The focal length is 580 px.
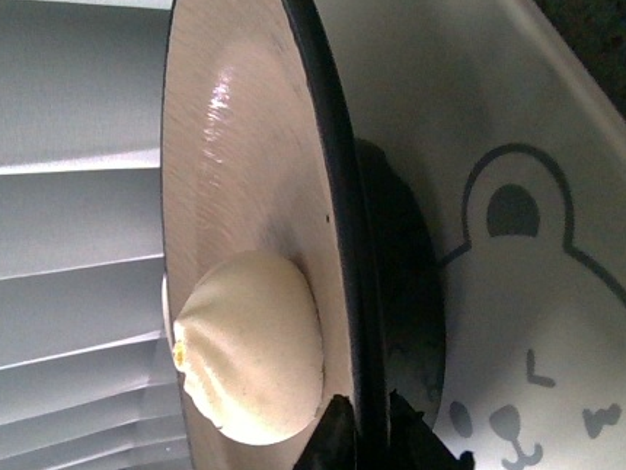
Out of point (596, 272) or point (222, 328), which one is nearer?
point (596, 272)

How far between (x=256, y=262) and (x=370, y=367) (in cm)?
9.6

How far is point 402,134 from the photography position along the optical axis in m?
0.162

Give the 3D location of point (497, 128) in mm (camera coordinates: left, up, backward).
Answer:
(-40, 23, -130)

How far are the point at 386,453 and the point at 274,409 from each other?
0.082 meters

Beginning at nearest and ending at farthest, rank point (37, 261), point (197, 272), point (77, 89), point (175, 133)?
1. point (175, 133)
2. point (197, 272)
3. point (77, 89)
4. point (37, 261)

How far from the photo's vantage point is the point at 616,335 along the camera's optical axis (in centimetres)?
10.7

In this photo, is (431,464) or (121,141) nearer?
(431,464)

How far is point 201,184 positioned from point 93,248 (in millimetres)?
232

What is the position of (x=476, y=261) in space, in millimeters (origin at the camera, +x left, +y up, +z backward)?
(-39, -6, -140)

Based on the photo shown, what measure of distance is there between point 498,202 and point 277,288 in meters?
0.064

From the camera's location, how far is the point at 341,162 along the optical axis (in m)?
0.078

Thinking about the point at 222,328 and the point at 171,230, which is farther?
the point at 171,230

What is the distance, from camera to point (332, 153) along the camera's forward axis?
79 mm

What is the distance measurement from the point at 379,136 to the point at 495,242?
54mm

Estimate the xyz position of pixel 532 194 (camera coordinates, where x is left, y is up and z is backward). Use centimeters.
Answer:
(-4.6, 0.8, -12.3)

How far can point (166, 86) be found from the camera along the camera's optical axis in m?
0.220

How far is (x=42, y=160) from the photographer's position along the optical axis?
0.319 m

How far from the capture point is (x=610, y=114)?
10.7 cm

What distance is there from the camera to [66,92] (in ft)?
1.031

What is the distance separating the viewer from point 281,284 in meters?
0.164

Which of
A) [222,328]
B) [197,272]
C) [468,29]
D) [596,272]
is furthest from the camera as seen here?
[197,272]

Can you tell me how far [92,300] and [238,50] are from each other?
0.417m
